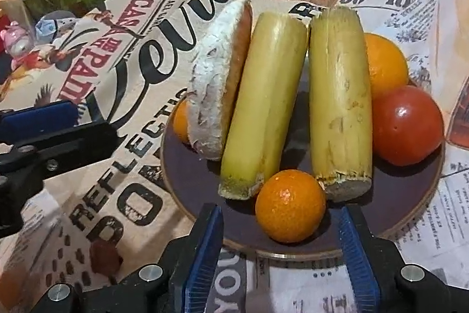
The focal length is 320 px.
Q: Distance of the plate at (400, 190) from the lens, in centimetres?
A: about 17.7 centimetres
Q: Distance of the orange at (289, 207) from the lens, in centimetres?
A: about 14.8 centimetres
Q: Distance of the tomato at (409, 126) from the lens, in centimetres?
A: about 16.7 centimetres
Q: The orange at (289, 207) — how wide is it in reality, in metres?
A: about 0.036 metres
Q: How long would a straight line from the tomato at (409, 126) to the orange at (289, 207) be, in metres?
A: about 0.081 metres
